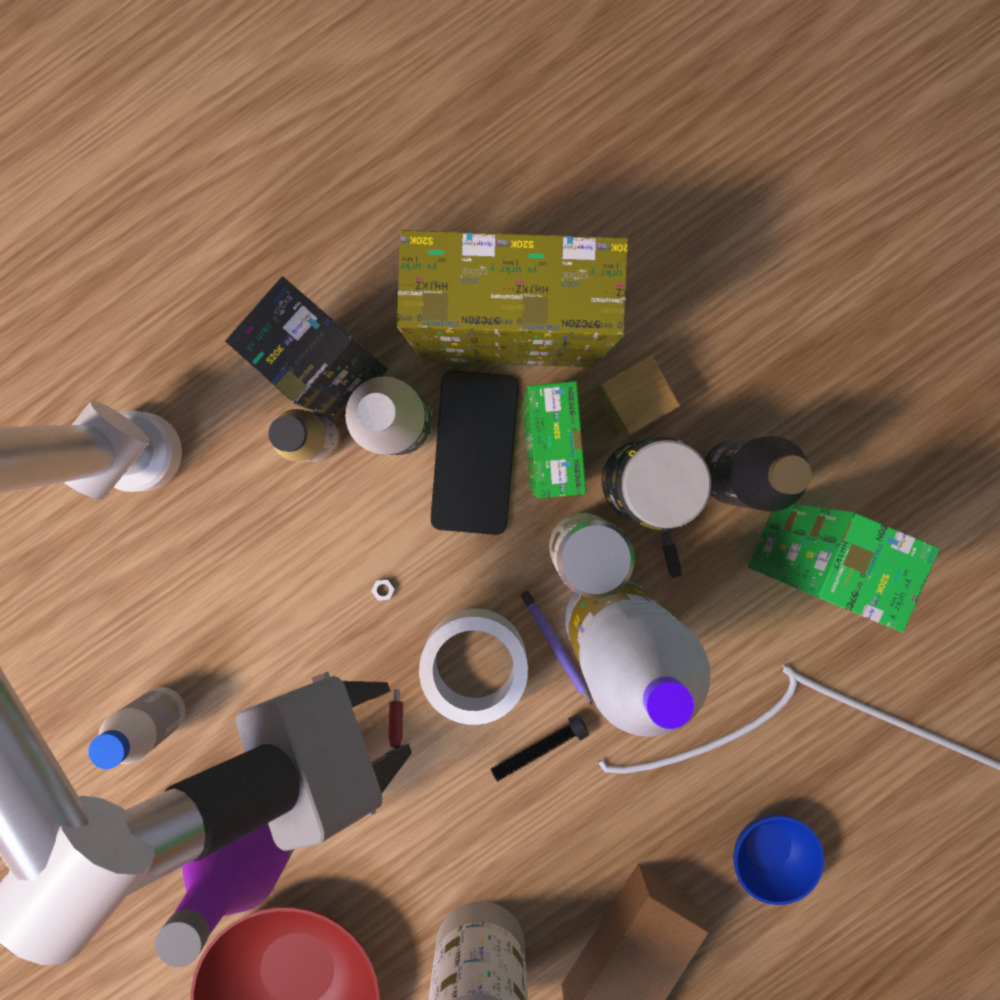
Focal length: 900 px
Q: I'm wondering how far the bolt seen at column 541, row 747 is from the spot at pixel column 683, row 58. Use inches.
A: 26.5 inches.
Q: Range to the spot at pixel column 287, row 168? Use inches.
A: 34.0 inches.
Q: If you measured straight from the bottle seen at column 304, row 436 to the spot at pixel column 67, row 769 with a ruler, what would you get? Use inches.
A: 17.2 inches.
Q: Quick sanity check: the spot at pixel column 183, row 7 more than 80 inches out from the camera?
A: Nope.
Q: How distant is the spot at pixel column 287, row 168 from the spot at pixel column 634, row 994? Use inches.
A: 33.1 inches.
Q: Is the bolt seen at column 541, row 747 or is the bottle seen at column 304, row 436 the farther one from the camera?
A: The bolt.
Q: Find the distance between the spot at pixel column 509, row 500 and the spot at pixel column 183, row 7. Use inches.
A: 22.2 inches.
